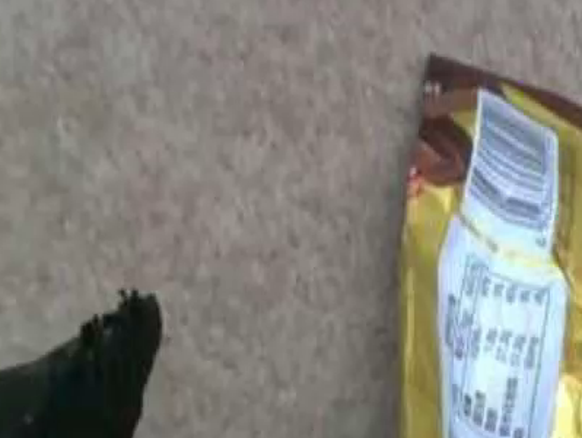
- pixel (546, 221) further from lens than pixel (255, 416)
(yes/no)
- Yes.
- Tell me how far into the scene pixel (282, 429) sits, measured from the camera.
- Around 16.5 cm.
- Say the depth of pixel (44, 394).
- Around 9.3 cm.
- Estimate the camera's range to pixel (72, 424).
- Around 9.8 cm.
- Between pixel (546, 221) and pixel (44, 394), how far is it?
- Around 14.2 cm.
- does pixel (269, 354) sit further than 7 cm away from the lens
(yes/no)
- Yes.
